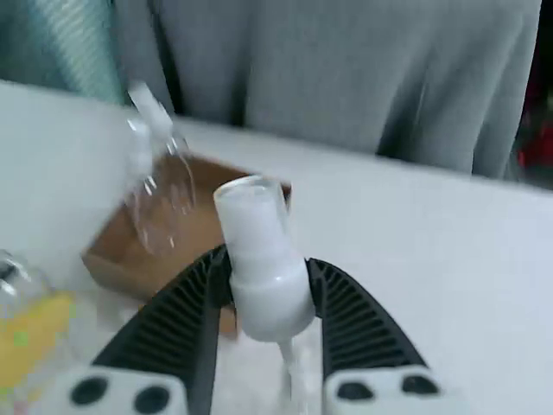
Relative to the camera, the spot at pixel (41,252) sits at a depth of 16.3 in.
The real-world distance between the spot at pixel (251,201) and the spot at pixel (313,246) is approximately 12.5 in.
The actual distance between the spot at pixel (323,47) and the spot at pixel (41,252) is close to 14.5 in.
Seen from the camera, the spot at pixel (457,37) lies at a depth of 15.8 in.
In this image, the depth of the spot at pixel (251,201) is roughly 4.5 in.
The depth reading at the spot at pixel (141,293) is 14.5 in.
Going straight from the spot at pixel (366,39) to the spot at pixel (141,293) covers 13.2 in.
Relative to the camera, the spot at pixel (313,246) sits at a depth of 16.8 in.
